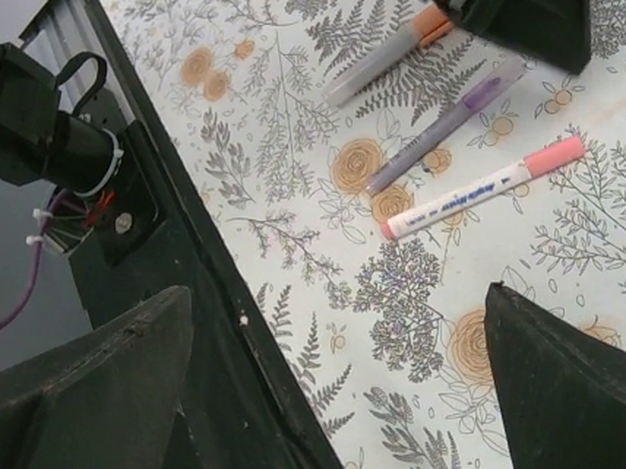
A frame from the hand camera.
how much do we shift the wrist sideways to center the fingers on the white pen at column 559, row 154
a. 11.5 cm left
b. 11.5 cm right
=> b
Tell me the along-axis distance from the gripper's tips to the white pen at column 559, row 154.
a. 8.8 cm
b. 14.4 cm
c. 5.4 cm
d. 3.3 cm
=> b
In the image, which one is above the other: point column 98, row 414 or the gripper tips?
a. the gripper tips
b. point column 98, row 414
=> a
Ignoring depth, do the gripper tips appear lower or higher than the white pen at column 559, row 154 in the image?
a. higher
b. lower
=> b
